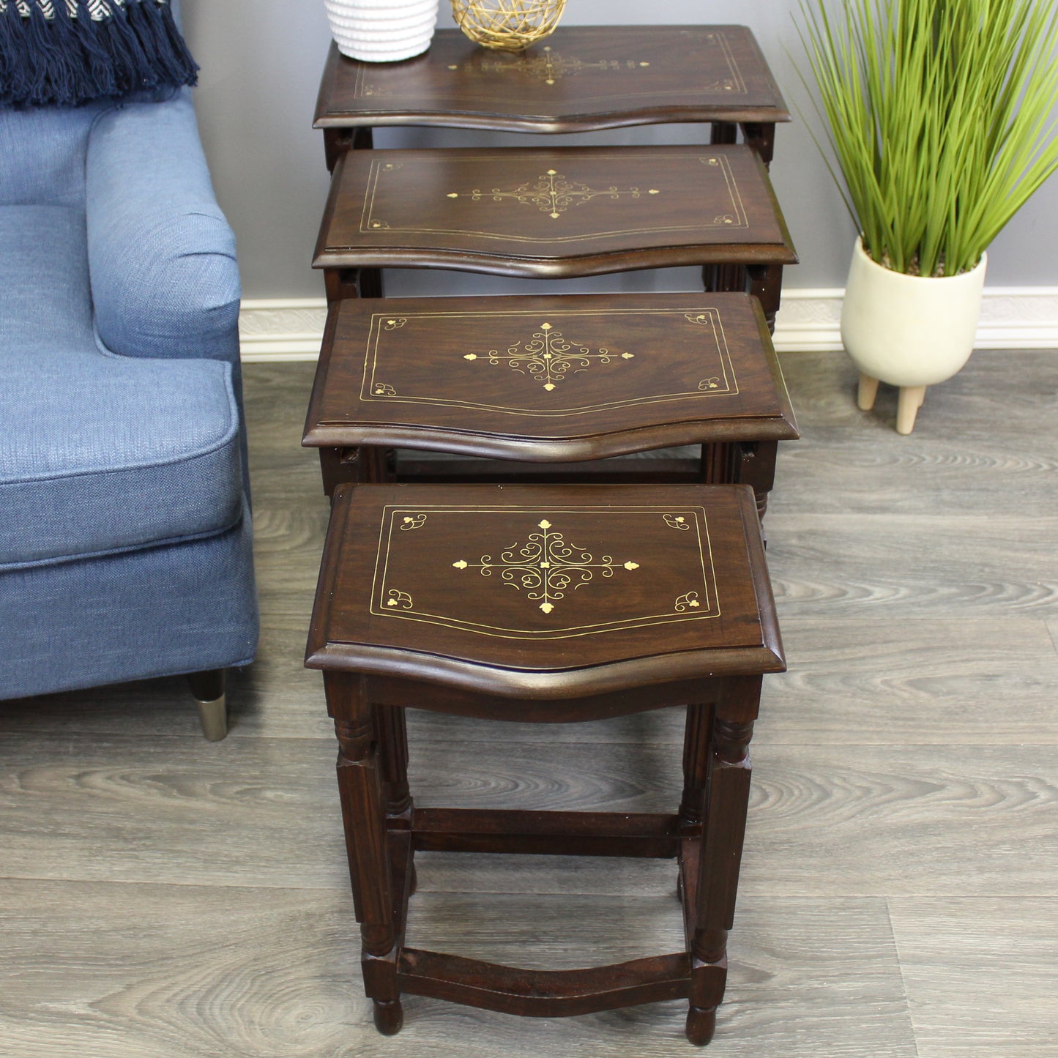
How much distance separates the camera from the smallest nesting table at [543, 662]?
4.3 feet
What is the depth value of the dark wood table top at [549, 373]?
5.0 feet
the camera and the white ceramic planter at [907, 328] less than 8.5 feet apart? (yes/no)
yes
